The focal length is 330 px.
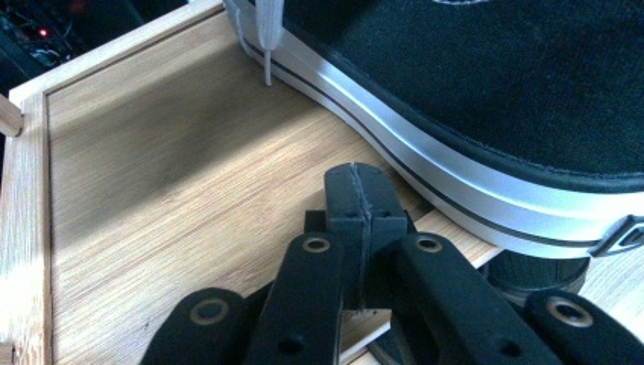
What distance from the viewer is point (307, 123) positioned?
0.470 ft

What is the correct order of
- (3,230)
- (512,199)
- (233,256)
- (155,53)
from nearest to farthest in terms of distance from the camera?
(512,199), (233,256), (3,230), (155,53)

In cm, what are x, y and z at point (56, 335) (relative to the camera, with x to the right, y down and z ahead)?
(-9.2, 5.3, 11.4)

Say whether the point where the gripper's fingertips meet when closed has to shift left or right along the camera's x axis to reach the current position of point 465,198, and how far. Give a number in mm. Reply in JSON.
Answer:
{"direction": "right", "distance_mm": 27}

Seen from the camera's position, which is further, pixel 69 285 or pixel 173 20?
pixel 173 20

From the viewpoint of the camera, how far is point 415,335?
6.6cm

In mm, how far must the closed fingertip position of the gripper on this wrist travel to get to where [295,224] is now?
21

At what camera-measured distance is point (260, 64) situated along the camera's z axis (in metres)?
0.17

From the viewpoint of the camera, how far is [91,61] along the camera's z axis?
0.20 meters

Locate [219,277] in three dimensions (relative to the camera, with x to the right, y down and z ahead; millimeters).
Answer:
(-35, 32, 112)

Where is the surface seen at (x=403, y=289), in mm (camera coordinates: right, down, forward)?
(18, 23, 72)

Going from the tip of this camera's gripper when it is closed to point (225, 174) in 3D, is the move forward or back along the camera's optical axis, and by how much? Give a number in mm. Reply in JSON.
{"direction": "forward", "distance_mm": 24}

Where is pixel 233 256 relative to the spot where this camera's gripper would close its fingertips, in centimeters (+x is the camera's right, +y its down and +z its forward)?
(-4.1, 1.8, 0.2)

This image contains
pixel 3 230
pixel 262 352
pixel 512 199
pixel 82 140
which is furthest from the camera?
pixel 82 140

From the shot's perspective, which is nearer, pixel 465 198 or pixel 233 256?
pixel 465 198

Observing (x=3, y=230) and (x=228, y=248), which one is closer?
(x=228, y=248)

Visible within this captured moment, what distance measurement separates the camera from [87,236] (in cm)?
13.5

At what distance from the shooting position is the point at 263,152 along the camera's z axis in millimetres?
139

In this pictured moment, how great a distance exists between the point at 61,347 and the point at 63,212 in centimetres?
6.2

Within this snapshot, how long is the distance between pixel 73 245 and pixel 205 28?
14.3 cm

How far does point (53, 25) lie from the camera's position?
4.673 ft

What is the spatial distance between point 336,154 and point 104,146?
120mm

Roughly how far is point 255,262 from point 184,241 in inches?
1.25

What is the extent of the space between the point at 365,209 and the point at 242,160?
76 mm

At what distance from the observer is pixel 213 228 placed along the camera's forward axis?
0.407 ft

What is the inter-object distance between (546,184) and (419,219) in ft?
0.12

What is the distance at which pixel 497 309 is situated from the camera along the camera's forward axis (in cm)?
5.3
